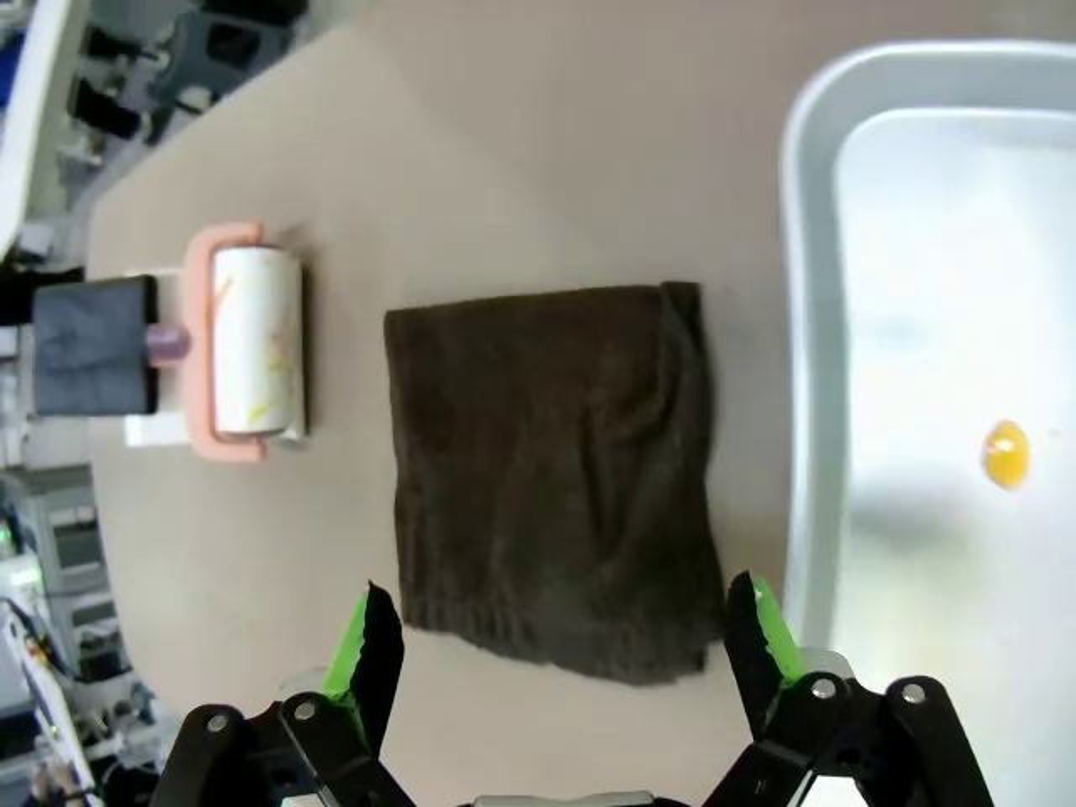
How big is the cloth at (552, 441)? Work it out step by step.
Actual span ≈ 16.9 cm
Edge pixels: (545, 292), (565, 670)
Span in pixels = sqrt((565 - 545)^2 + (670 - 292)^2) = 379 px
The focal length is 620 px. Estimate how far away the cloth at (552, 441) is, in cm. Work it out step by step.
Distance from the camera = focal length * actual span / span in pixels = 620 * 16.9 / 379 = 27.6 cm
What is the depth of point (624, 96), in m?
0.238
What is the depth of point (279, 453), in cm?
37.7
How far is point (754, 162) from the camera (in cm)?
21.3
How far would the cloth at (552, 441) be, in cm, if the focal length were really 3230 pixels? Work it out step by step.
Distance from the camera = focal length * actual span / span in pixels = 3230 * 16.9 / 379 = 144.0 cm
